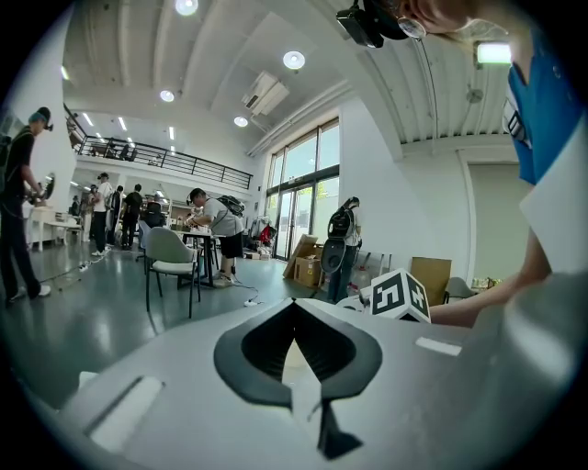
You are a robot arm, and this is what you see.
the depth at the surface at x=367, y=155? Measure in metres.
2.41
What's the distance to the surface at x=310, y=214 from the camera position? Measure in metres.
3.76
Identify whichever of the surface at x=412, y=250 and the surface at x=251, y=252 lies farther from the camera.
surface at x=251, y=252
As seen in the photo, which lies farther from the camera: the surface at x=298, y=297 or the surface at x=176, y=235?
surface at x=298, y=297
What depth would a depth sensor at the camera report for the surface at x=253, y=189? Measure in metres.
5.86
